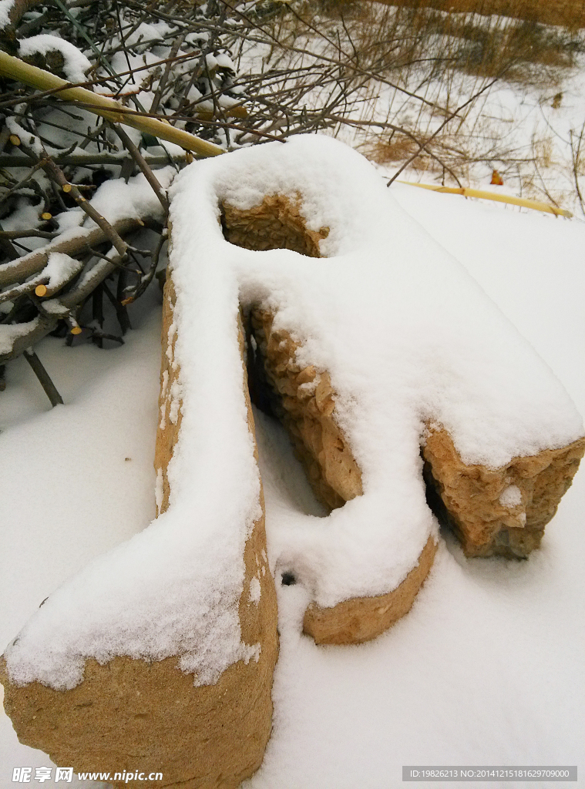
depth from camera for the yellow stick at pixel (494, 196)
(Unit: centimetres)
Somewhere near 227.3 cm.
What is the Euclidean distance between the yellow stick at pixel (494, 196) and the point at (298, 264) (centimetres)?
It comes to 150.0 cm.
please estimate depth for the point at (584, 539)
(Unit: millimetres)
Roughly 1120 mm from the viewpoint.
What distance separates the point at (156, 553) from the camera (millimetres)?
778 mm.
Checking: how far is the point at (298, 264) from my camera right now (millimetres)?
1117 mm.
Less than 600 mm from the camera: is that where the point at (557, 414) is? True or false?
false
